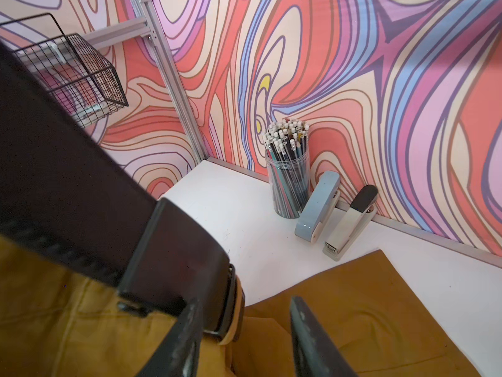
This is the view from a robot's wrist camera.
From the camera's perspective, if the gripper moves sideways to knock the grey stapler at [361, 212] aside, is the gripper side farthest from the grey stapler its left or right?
left
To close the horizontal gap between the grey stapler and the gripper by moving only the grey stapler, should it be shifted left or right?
left
